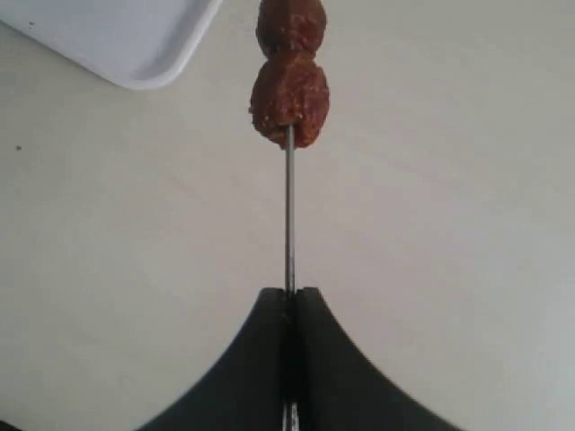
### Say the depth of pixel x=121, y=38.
11.0 inches.

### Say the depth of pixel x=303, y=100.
4.3 inches.

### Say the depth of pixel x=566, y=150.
10.8 inches.

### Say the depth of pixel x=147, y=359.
11.2 inches.

